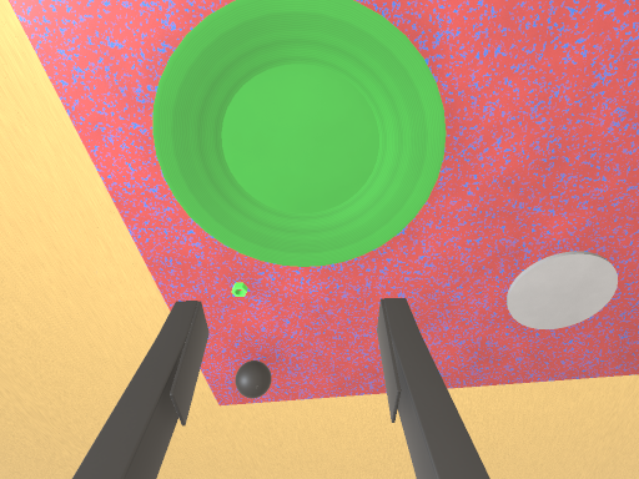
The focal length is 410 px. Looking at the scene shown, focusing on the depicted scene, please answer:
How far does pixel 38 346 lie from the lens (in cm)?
184.8

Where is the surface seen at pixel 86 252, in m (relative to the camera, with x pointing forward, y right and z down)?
(1.525, -0.866, 0.049)

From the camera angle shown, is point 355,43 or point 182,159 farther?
point 182,159

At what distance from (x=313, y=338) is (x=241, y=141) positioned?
23.2 cm

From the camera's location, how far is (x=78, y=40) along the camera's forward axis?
272mm

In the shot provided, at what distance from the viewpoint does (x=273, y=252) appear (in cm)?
35.2

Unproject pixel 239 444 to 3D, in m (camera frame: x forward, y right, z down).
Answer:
(2.332, -0.458, 1.168)

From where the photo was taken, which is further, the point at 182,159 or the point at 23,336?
the point at 23,336

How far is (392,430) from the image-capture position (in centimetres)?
222.0

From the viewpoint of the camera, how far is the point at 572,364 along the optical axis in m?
0.462

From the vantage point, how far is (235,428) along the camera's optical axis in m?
2.231

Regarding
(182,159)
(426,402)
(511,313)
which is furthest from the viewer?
(511,313)

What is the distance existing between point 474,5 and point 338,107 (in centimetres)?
10.5

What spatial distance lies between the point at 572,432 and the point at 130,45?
269.4cm

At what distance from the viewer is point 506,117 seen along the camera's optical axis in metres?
0.298

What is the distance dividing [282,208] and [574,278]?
279 mm

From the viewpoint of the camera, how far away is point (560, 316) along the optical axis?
0.411 m
